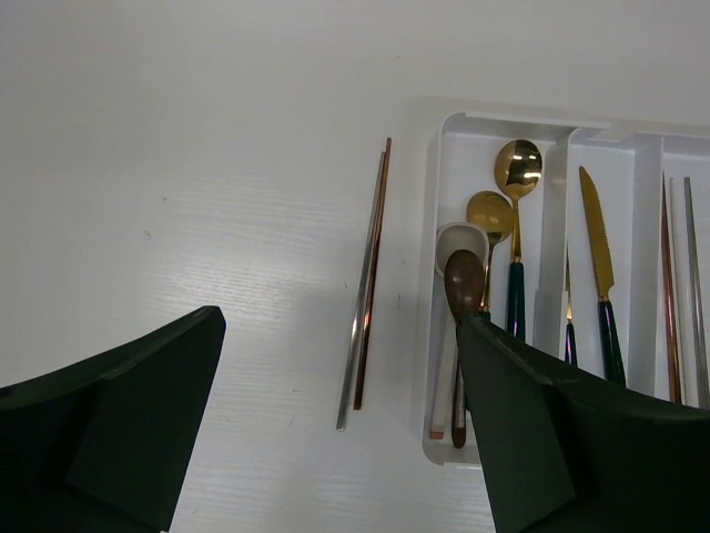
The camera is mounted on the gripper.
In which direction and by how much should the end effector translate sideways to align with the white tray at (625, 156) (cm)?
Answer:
24.0 centimetres right
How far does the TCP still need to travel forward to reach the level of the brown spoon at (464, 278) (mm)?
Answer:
126 millimetres
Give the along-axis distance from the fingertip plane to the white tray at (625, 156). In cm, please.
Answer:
23.6 centimetres
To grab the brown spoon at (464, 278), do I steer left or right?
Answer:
right
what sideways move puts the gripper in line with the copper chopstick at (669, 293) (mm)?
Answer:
273 millimetres right
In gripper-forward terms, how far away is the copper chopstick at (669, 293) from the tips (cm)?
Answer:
13.8 centimetres
